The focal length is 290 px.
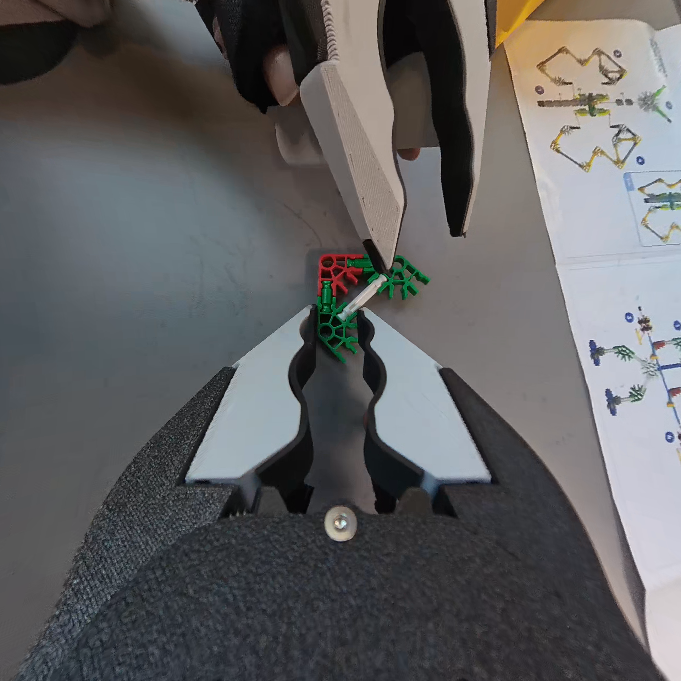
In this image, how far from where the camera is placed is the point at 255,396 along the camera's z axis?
0.084m

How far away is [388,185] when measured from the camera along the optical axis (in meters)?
0.095

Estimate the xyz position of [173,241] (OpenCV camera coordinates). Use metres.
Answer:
(-0.087, -0.052, 0.150)

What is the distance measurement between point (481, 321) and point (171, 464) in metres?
0.166

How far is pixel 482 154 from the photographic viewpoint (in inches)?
7.41

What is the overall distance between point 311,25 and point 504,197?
0.162m

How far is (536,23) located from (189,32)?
9.62 inches

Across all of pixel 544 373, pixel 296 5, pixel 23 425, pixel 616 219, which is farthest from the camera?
pixel 616 219

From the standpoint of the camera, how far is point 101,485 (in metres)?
0.129

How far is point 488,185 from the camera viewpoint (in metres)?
0.185

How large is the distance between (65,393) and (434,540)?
16.6 cm

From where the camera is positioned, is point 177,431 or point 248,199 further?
point 248,199

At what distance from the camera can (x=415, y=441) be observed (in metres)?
0.071

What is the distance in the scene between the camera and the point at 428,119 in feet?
0.414

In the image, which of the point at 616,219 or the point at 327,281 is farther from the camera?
the point at 616,219

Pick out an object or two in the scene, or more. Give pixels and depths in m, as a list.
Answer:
- instruction sheet (608, 294): 0.187 m

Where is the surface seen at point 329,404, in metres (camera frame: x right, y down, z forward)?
(-0.006, 0.034, 0.150)

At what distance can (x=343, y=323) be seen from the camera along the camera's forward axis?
146mm
